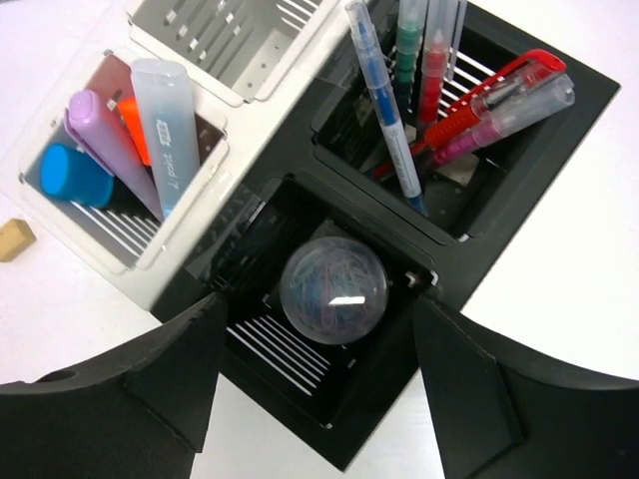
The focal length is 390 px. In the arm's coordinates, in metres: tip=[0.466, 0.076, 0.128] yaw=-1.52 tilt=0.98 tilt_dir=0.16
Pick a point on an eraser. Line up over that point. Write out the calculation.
Eraser: at (16, 235)
Going straight down, the gripper lands at: (337, 300)
Gap right in the image ≈ -0.272 m
Gap up in the image ≈ 0.052 m
Image right, in the arm's axes = (cos(yaw), sin(yaw)) = (cos(-1.52), sin(-1.52)) = (0.051, -0.999)
Image up, in the arm's axes = (-sin(yaw), cos(yaw)) = (0.999, 0.051)
Move = gap right * image right + gap up * image up = -0.272 * (0.051, -0.999) + 0.052 * (0.999, 0.051) = (0.038, 0.274) m
New position = tip + move = (0.466, 0.076) + (0.038, 0.274) = (0.504, 0.350) m
Distance to move = sqrt(0.038^2 + 0.274^2) = 0.277 m
Lined up before moving (within 0.02 m)? 0.277 >= 0.02, so no
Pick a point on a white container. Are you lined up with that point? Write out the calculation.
White container: at (112, 246)
Going straight down, the gripper lands at: (337, 300)
Gap right in the image ≈ -0.102 m
Gap up in the image ≈ 0.026 m
Image right, in the arm's axes = (cos(yaw), sin(yaw)) = (cos(-1.52), sin(-1.52)) = (0.051, -0.999)
Image up, in the arm's axes = (-sin(yaw), cos(yaw)) = (0.999, 0.051)
Move = gap right * image right + gap up * image up = -0.102 * (0.051, -0.999) + 0.026 * (0.999, 0.051) = (0.021, 0.103) m
New position = tip + move = (0.466, 0.076) + (0.021, 0.103) = (0.487, 0.179) m
Distance to move = sqrt(0.021^2 + 0.103^2) = 0.105 m
Lined up (within 0.02 m)? 0.105 >= 0.02, so no
